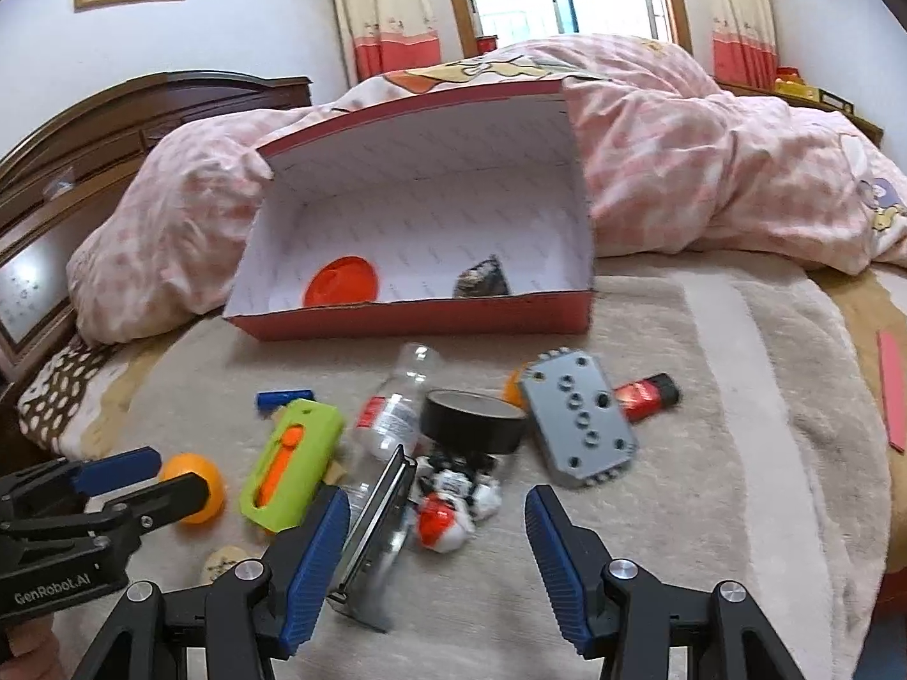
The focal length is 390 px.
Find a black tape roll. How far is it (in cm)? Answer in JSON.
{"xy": [474, 420], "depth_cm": 16.0}
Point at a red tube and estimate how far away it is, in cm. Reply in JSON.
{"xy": [646, 398], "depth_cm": 18.2}
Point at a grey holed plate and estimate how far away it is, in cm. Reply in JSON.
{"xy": [578, 418], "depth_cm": 17.4}
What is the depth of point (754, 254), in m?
0.270
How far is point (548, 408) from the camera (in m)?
0.181
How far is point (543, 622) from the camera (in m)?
0.127
